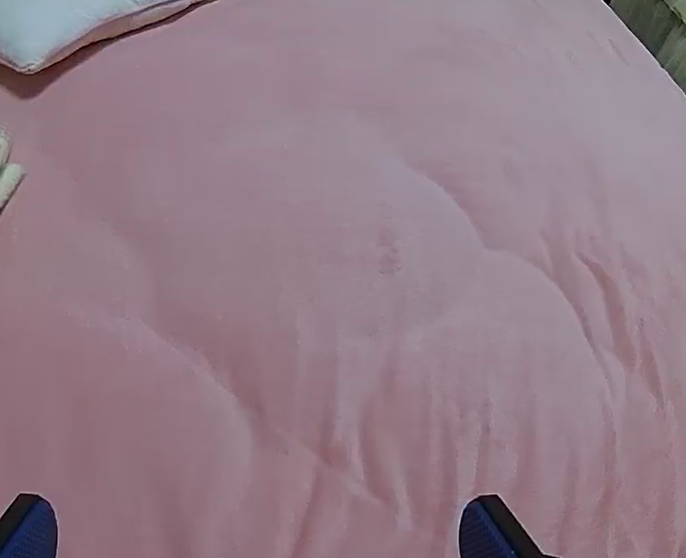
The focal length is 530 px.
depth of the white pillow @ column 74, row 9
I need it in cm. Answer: around 69.1 cm
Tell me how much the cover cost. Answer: I can't tell what the cover cost, because nothing in the photo shows its price.
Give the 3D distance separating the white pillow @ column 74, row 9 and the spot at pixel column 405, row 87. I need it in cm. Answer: around 52.6 cm
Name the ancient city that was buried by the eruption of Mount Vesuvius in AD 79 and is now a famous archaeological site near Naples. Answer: Pompeii is the famous Roman city near Naples that was buried by that eruption.
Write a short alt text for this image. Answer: A gripper's two dark blue-and-black fingertips hover over a rumpled pink cover, with the corner of a pale pillow at the top left.
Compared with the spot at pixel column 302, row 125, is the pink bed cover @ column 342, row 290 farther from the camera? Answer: no
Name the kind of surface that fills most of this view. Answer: A soft, wrinkled pink cover
